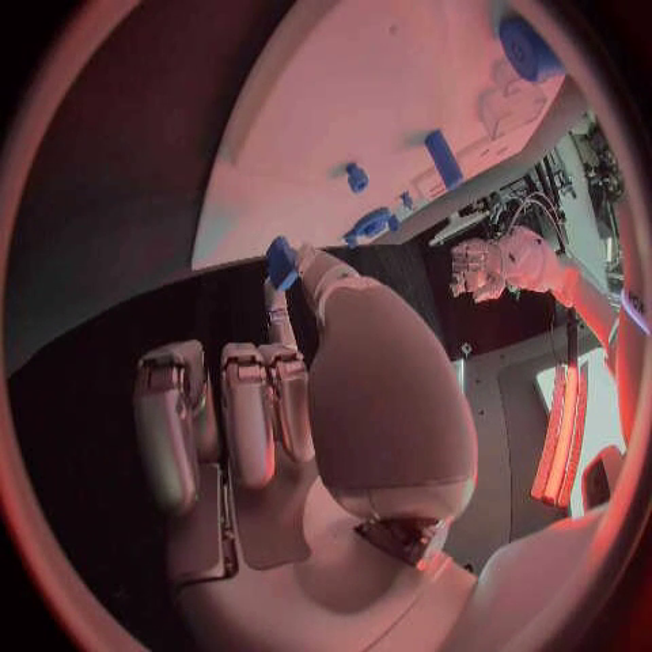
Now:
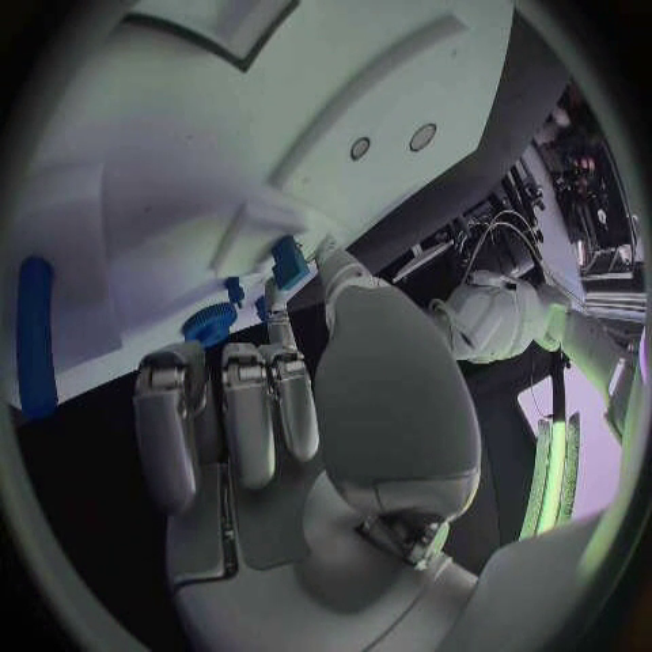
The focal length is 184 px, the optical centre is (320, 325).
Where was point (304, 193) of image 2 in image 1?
[462, 163]
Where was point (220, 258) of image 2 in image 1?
[424, 178]
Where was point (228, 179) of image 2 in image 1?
[452, 149]
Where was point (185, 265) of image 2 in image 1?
[413, 174]
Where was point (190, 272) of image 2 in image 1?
[409, 179]
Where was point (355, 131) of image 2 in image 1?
[486, 148]
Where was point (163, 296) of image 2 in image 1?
[390, 186]
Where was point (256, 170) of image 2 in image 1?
[458, 150]
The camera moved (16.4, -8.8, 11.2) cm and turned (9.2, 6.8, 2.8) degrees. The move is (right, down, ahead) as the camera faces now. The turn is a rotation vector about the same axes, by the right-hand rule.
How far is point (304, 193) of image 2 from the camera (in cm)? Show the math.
Match in image 1: (462, 163)
Lens distortion: too large to triangulate
Depth: about 9.4 cm
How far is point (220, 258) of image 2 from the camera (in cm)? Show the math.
Match in image 1: (424, 178)
Lens distortion: too large to triangulate
Depth: about 10.4 cm
